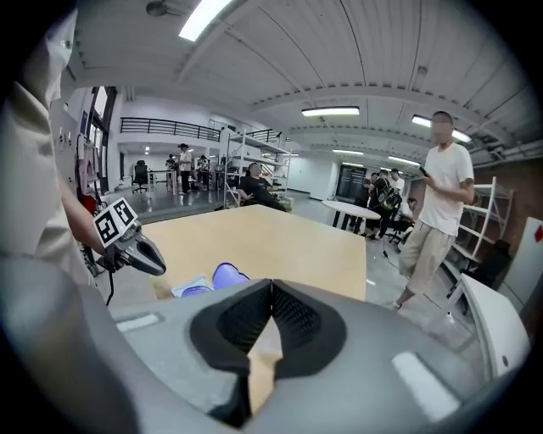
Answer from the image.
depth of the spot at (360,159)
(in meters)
5.015 meters
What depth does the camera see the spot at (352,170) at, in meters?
5.289 meters
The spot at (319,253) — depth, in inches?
21.9 inches
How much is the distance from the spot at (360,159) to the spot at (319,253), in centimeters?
658.4 centimeters
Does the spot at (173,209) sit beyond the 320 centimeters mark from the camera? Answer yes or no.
No
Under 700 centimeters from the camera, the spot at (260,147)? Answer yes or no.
Yes
